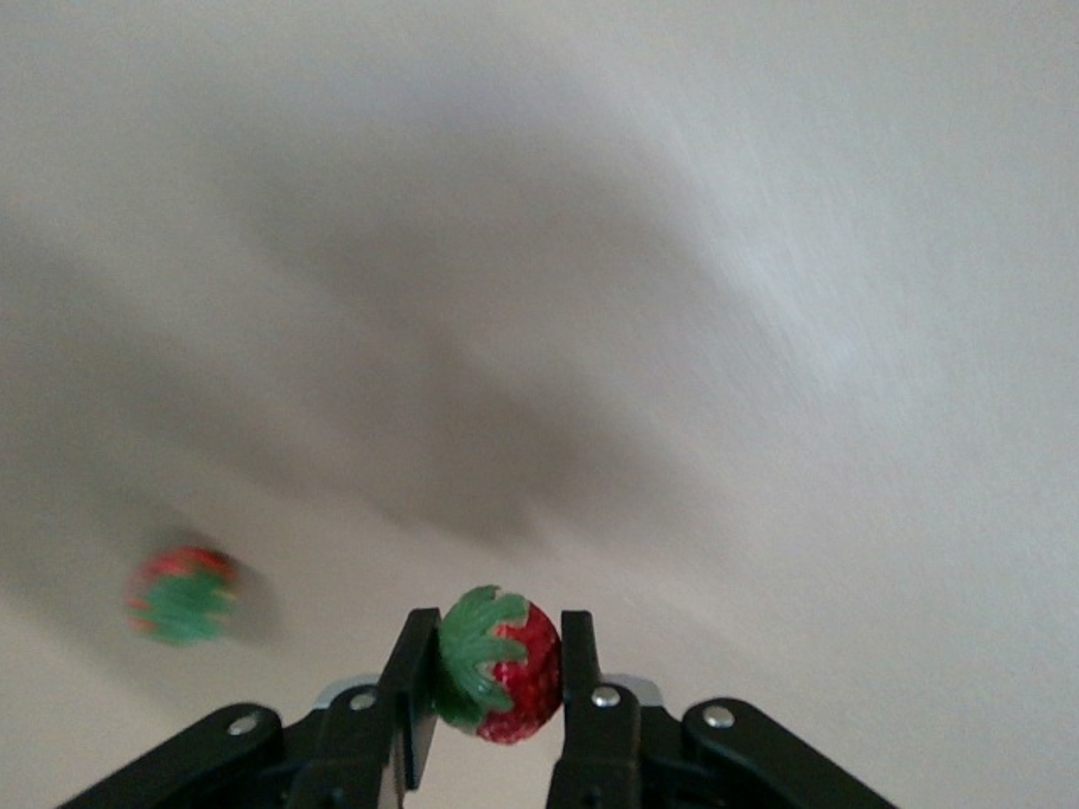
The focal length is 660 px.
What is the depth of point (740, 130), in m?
0.165
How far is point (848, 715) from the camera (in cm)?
21.3
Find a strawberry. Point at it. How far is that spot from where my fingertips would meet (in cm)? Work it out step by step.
Where the fingertips would meet: at (500, 644), depth ≈ 16.4 cm
Strawberry: at (499, 648), depth ≈ 13.2 cm
Ahead = object depth − fingertip depth = 13.2 − 16.4 = -3.2 cm
Right of the fingertips ≈ 0.2 cm
Down from the fingertips ≈ -1.1 cm
Straight-line distance = √(ahead² + right² + down²) = √((-3.2)² + 0.2² + (-1.1)²) = 3.4 cm
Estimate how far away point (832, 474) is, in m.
0.191
